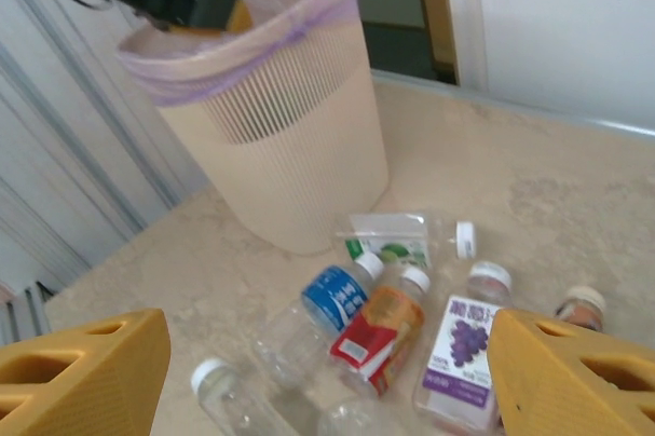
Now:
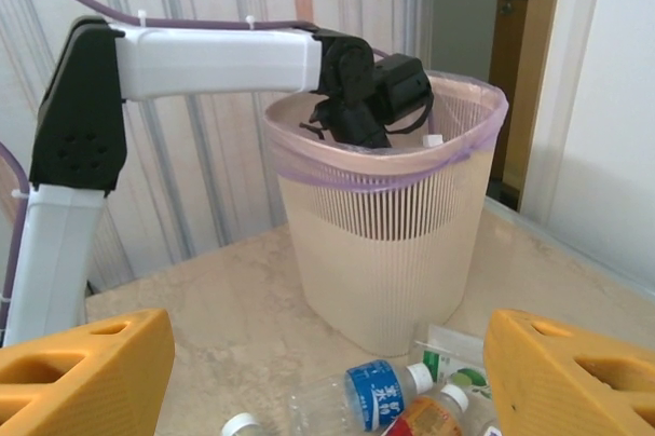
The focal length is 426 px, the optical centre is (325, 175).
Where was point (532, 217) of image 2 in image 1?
[472, 86]
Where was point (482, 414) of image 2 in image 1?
[445, 286]
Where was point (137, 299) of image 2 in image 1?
[94, 288]
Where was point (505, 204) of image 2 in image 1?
[442, 81]
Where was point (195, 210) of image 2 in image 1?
[130, 184]
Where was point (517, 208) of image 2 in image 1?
[456, 82]
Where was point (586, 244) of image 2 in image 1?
[528, 96]
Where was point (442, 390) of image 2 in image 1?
[402, 274]
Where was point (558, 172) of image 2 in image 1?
[483, 31]
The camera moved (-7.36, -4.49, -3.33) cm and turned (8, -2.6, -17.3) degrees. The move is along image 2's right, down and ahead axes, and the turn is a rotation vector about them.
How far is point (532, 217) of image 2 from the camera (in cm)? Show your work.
In image 1: (472, 86)
Lens distortion: small
With the camera's turn undone = (472, 86) rotated by (-8, 2.6, 17.3) degrees = (503, 195)
Shift in x = 503 - 532 = -29 px
Pixels from centre = 503 - 325 = 178 px
Depth = (focal length * move right - pixels from centre * move ahead) / shift = (426 * (-7.36) - 178 * (-3.33)) / (-29) = (-3135.36 - (-592.74)) / (-29) = -2542.62 / (-29) = 87.7 cm
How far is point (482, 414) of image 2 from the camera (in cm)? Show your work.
In image 1: (445, 286)
Lens distortion: small
With the camera's turn undone = (445, 286) rotated by (-8, 2.6, 17.3) degrees = (422, 390)
Shift in x = 422 - 482 = -60 px
Pixels from centre = 422 - 325 = 97 px
Depth = (focal length * move right - pixels from centre * move ahead) / shift = (426 * (-7.36) - 97 * (-3.33)) / (-60) = (-3135.36 - (-323.01)) / (-60) = -2812.35 / (-60) = 46.9 cm
